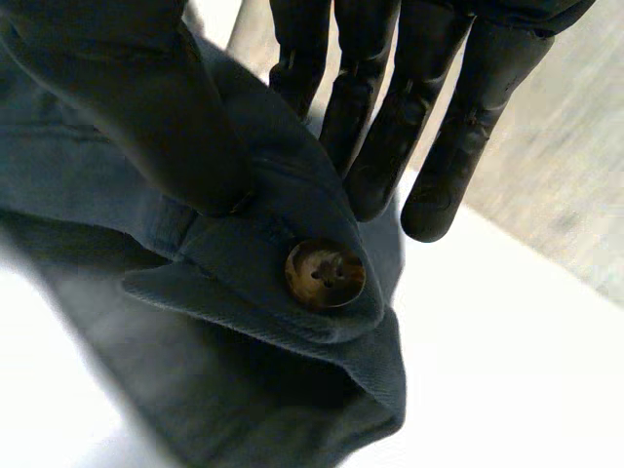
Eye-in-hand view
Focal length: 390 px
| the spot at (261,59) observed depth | 85.7 cm. |
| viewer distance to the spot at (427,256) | 37.2 cm. |
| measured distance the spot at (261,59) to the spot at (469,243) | 63.1 cm. |
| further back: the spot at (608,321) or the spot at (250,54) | The spot at (250,54). |
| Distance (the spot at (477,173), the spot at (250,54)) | 56.6 cm. |
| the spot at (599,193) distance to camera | 55.0 cm. |
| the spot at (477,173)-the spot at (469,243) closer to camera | The spot at (469,243). |
